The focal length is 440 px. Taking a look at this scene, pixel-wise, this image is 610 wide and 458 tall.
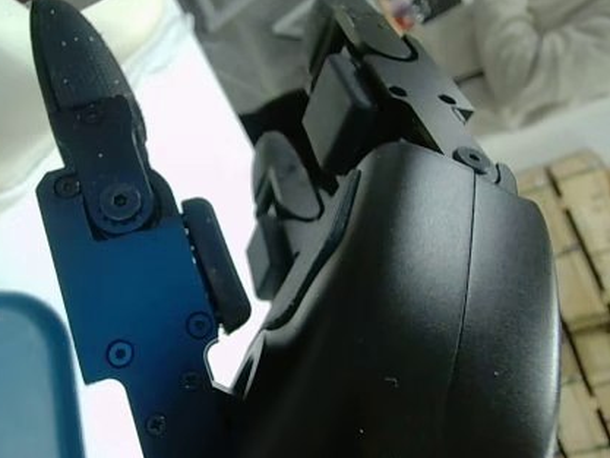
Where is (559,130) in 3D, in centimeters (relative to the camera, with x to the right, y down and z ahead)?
(168.6, -65.1, 321.4)

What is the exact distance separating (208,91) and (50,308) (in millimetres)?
367

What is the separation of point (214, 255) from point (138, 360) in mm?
22

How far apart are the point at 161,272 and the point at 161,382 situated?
0.69 inches

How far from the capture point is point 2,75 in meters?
0.109

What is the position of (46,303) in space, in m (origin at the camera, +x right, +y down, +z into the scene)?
(-0.151, 0.043, 0.239)

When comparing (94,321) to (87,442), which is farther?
(87,442)

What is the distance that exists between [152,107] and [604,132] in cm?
343.4

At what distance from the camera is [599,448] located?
3.068 metres

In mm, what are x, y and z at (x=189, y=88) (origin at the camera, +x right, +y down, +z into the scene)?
(-133, -162, 502)

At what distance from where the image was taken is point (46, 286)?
255 mm

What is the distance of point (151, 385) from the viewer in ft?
0.217

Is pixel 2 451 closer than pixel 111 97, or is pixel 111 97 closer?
pixel 111 97

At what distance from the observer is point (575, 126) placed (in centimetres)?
318.2

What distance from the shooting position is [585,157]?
3125 millimetres

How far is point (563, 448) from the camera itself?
3147 mm

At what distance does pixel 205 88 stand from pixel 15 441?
435 mm

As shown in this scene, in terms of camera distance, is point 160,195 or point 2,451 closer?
point 160,195

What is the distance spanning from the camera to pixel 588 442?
3093 millimetres

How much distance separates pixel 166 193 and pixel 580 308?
11.741 feet

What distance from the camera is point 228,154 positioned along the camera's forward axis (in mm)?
521
